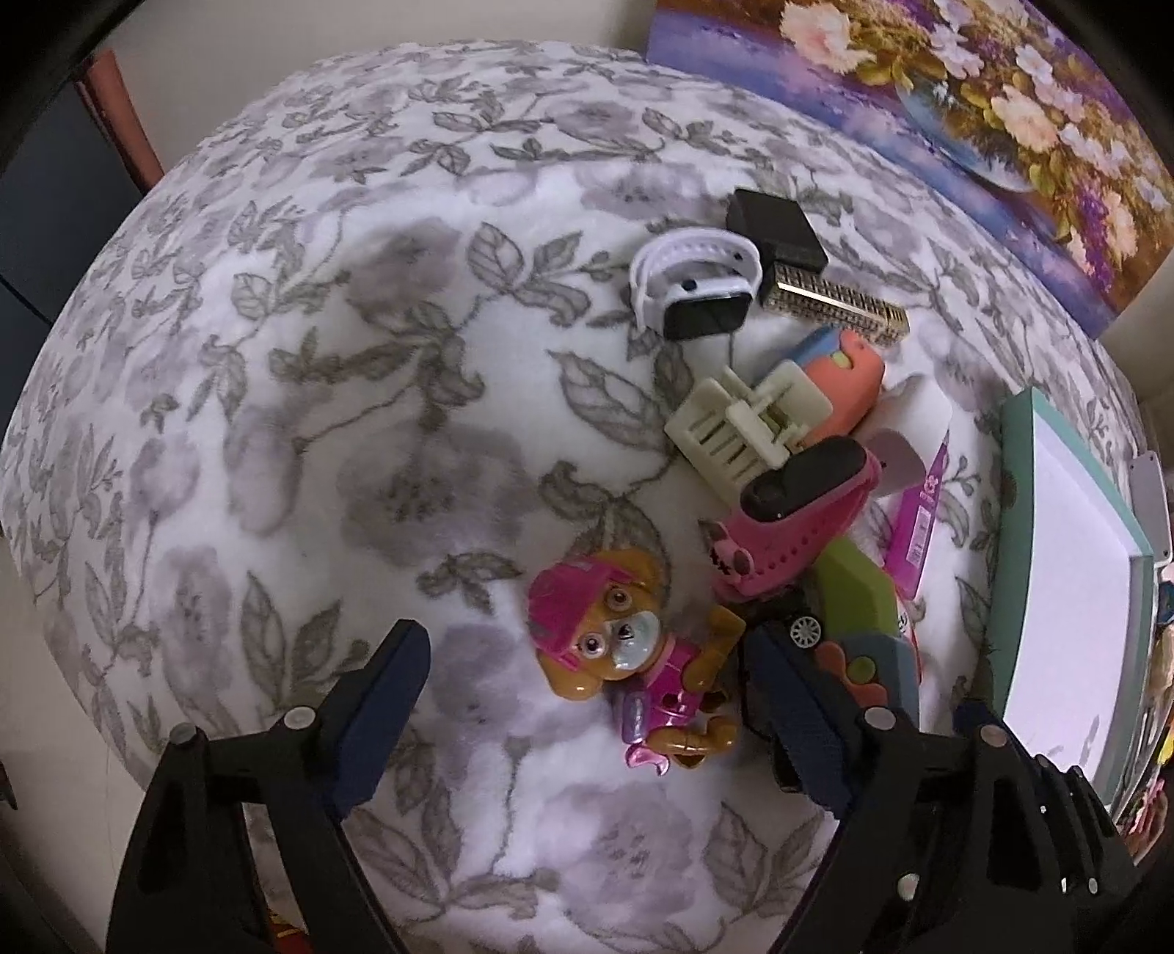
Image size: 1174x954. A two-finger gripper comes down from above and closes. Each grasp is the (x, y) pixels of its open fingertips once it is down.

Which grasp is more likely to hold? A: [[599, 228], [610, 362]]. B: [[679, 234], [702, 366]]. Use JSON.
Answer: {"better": "B", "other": "slips"}

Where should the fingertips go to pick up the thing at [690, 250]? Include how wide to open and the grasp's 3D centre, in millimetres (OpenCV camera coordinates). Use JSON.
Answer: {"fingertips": [[627, 253], [743, 350]], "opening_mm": 67, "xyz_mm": [41, -86, 170]}

